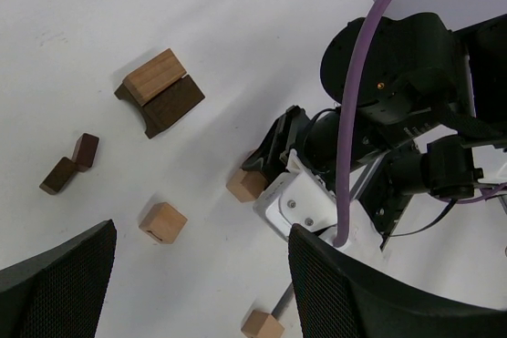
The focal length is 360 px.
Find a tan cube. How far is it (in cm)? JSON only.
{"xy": [163, 222], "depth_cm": 34.3}
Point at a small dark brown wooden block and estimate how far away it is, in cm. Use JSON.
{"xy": [86, 147], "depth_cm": 31.3}
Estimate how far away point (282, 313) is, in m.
0.440
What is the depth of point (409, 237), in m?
0.617
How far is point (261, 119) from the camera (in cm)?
46.6
